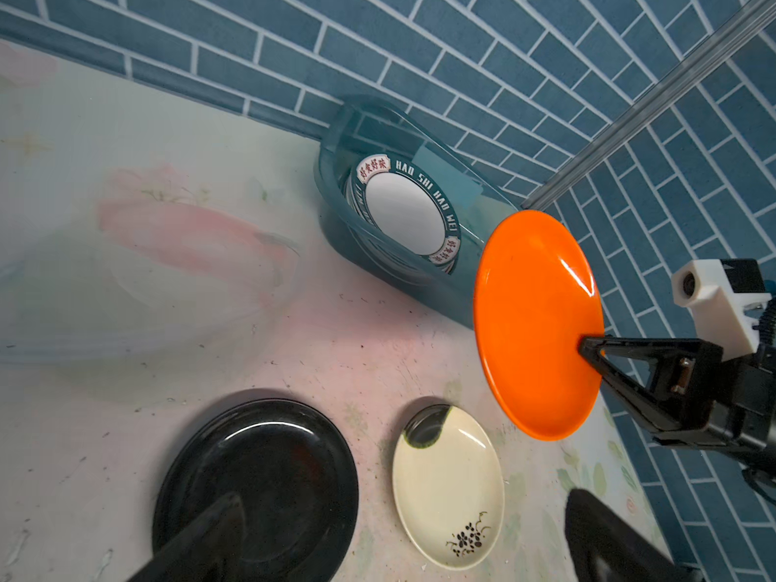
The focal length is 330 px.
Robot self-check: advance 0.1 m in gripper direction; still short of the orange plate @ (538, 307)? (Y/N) Y
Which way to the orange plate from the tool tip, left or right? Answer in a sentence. It's right for the orange plate.
